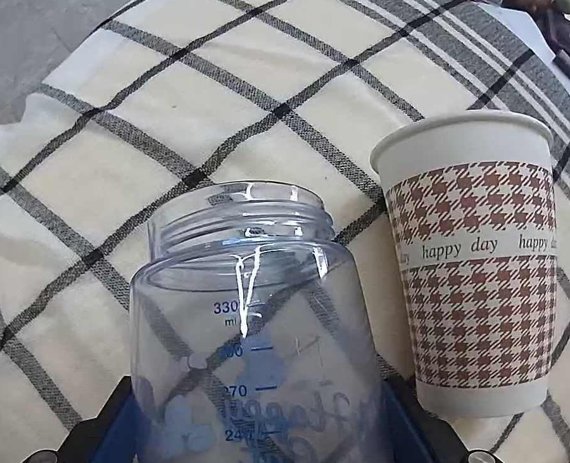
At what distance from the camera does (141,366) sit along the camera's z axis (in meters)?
0.09

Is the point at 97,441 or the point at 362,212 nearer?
the point at 97,441

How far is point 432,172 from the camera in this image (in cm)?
11.4

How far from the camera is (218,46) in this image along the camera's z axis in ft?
0.60

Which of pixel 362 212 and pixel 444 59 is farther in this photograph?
pixel 444 59

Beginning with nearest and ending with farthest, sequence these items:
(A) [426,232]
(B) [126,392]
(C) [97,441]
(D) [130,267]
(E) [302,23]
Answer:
(C) [97,441]
(B) [126,392]
(A) [426,232]
(D) [130,267]
(E) [302,23]

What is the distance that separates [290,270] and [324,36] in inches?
6.27

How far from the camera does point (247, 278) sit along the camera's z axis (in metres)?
0.09

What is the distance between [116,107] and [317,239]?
0.403ft

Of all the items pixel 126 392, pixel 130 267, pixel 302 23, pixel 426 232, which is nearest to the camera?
pixel 126 392

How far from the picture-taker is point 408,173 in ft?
0.40

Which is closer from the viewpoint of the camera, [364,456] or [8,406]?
[364,456]

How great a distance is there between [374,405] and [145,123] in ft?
0.48

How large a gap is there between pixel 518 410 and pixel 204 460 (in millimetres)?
96

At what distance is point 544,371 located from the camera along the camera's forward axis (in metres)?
0.10

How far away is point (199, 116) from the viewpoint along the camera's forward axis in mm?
167

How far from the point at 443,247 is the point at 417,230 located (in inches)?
0.44

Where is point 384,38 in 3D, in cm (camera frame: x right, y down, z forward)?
(5.8, -11.4, 20.4)

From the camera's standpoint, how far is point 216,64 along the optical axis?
0.18 metres

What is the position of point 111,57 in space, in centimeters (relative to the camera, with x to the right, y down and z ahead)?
(-8.7, -9.3, 17.4)

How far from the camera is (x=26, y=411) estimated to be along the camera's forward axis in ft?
0.38

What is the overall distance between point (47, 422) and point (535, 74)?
1.141 feet

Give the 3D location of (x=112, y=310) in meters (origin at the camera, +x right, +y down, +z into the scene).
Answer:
(-0.065, 0.028, 0.135)
